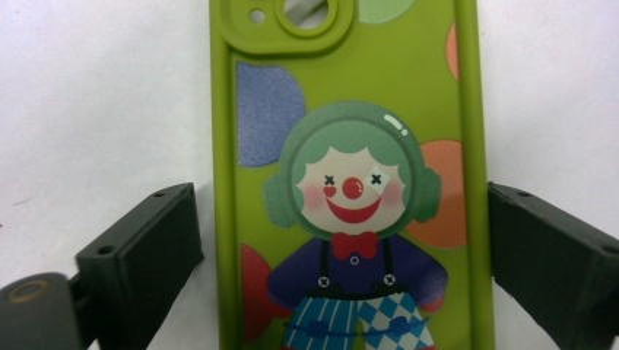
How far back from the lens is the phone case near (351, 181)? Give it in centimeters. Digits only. 9.1
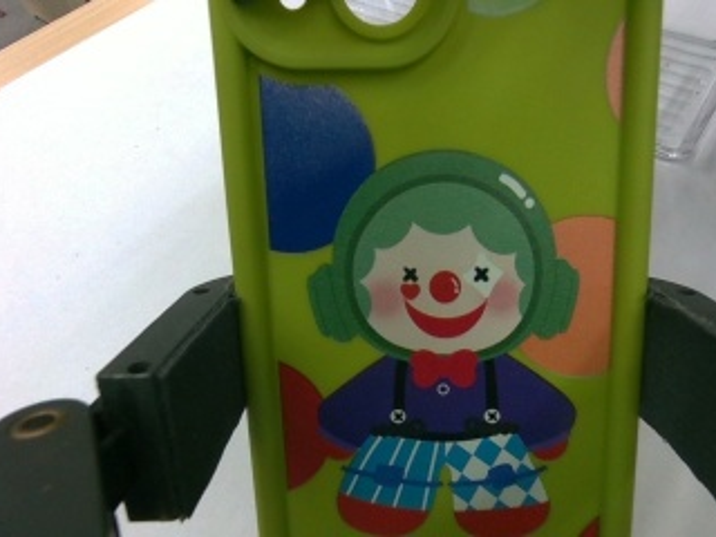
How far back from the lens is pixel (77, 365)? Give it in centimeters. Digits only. 20.1
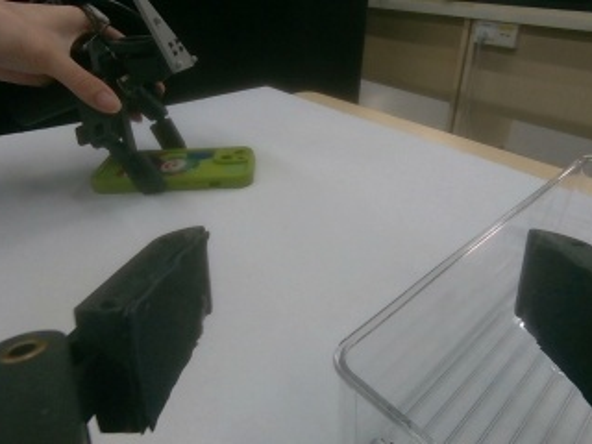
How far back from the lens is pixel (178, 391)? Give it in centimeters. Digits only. 20.8
